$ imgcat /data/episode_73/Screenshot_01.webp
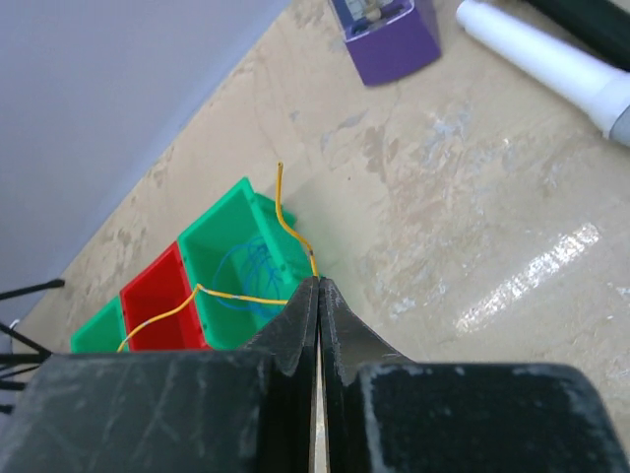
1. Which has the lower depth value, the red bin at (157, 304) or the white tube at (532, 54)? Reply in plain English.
The nearer one is the white tube.
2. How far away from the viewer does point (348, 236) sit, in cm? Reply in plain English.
Around 43.3 cm.
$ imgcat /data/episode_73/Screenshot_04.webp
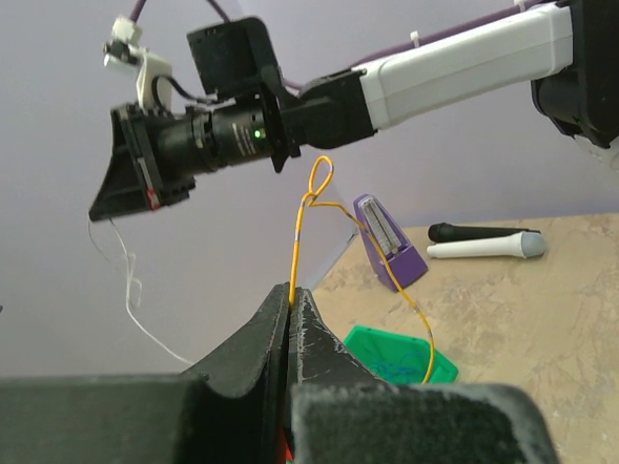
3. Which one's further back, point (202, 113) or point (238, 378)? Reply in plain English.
Point (202, 113) is deeper.
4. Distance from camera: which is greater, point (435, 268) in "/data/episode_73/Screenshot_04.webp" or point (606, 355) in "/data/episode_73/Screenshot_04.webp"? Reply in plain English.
Point (435, 268) in "/data/episode_73/Screenshot_04.webp".
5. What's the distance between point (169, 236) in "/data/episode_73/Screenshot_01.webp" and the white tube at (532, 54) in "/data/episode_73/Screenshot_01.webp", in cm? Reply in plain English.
I get 52.8 cm.
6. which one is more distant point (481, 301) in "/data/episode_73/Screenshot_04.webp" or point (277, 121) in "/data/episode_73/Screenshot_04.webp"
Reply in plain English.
Point (481, 301) in "/data/episode_73/Screenshot_04.webp" is the more distant one.
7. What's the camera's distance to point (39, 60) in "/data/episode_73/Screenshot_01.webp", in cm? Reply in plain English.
Somewhere near 52.7 cm.
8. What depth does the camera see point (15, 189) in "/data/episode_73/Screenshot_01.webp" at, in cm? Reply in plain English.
Roughly 63.6 cm.
